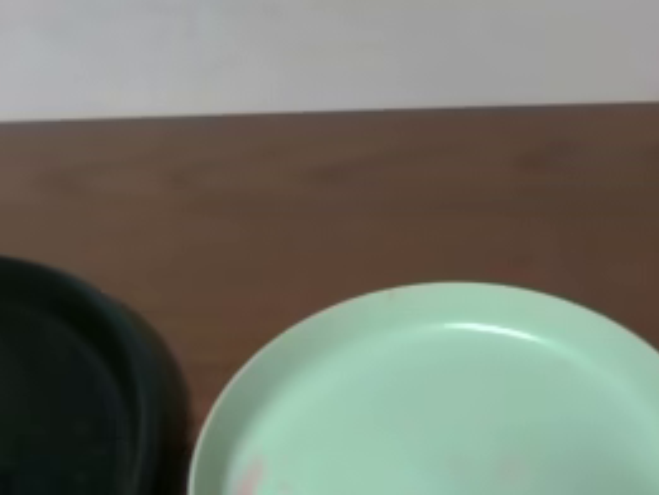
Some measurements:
Q: Tell me how far into the scene the surface at (132, 167) sits, measured from the camera.
A: about 23.2 in
Q: Please determine how far apart the surface at (132, 167) and the surface at (503, 198) are.
A: about 10.4 in
Q: What's the spatial distance between the surface at (142, 423) and the surface at (561, 64)?
A: about 15.8 in
Q: I wonder if the surface at (503, 198) is further away from the camera than the surface at (561, 64).
A: no
Q: Could you estimate how far the surface at (304, 284) is from the camera?
A: about 17.4 in
Q: For this image, determine the depth of the surface at (152, 213).
A: about 20.7 in
Q: Given the surface at (645, 29) and the surface at (142, 423), return the one closer to the camera.
A: the surface at (142, 423)
Q: how far the surface at (152, 213) from the surface at (645, 29)
A: about 14.2 in
